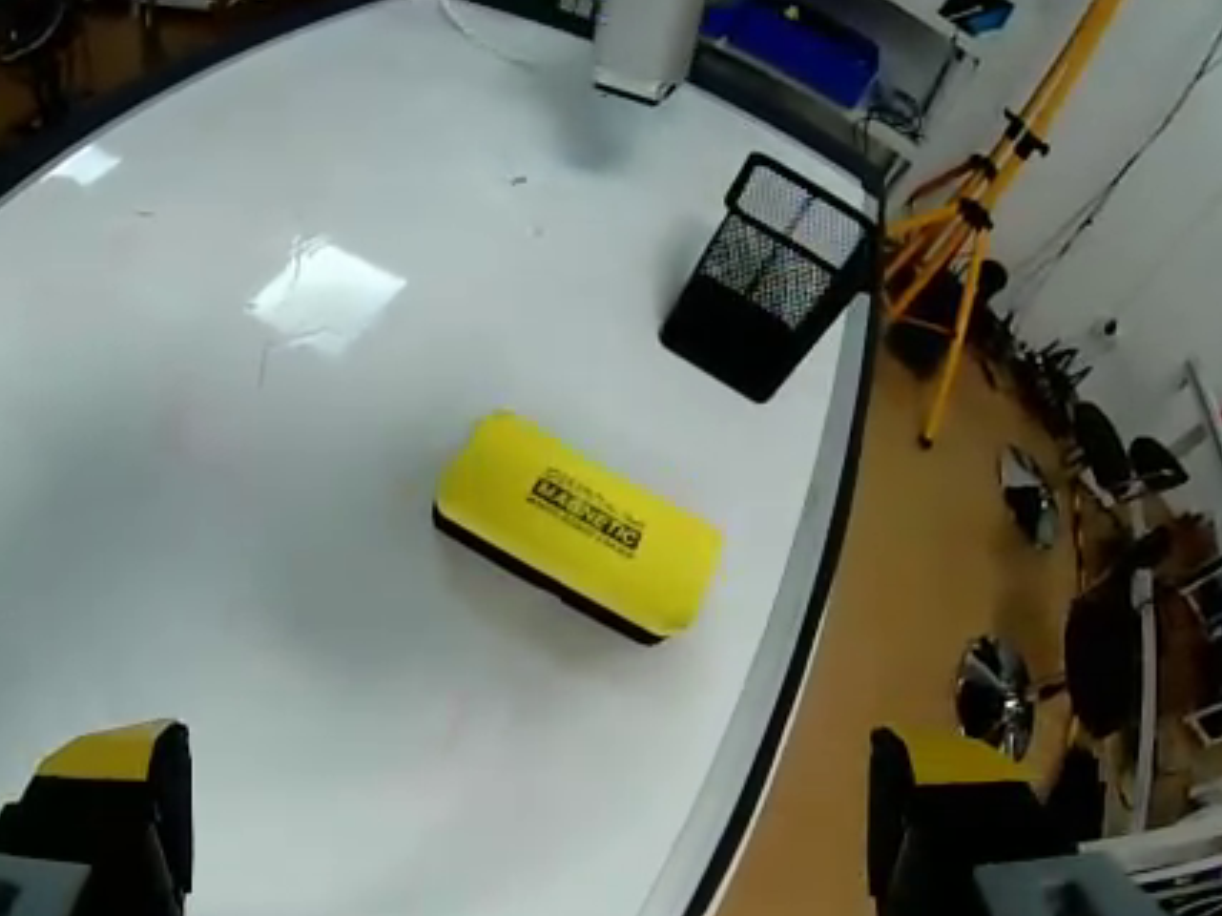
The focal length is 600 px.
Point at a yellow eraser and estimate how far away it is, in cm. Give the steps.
Position in the image: (525, 502)
Edges: (452, 458), (701, 599)
Apparent size = sqrt((701 - 452)^2 + (599 - 458)^2) = 286 px
True size ≈ 10.9 cm
Distance from the camera = focal length * true size / apparent size = 600 * 10.9 / 286 = 22.9 cm
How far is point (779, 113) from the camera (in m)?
0.554
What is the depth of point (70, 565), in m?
0.198
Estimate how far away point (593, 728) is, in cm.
21.5
